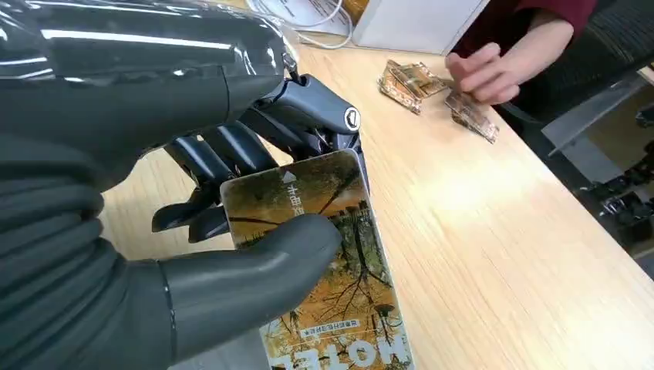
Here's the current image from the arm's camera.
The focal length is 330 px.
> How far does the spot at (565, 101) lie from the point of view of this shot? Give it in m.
0.698m
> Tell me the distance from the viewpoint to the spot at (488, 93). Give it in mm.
426mm
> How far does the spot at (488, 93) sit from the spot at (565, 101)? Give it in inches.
16.0in
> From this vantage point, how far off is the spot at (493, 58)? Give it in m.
0.417m
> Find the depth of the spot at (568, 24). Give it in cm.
50.3cm
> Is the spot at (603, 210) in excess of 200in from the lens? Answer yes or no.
No
